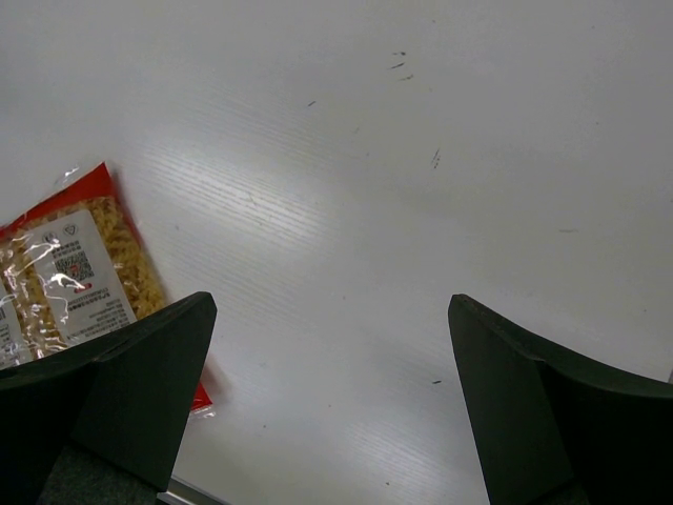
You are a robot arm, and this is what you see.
Input: distance from camera to the spot at pixel (x=363, y=74)?
Output: 35.4 centimeters
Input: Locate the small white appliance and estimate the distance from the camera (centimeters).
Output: Can't see any small white appliance
Input: does the camera sit more than 14 centimeters from the red-trimmed bag at (x=74, y=264)
(Y/N)
Output: Y
Input: Give me the depth of the spot at pixel (x=440, y=281).
Output: 33.8 centimeters
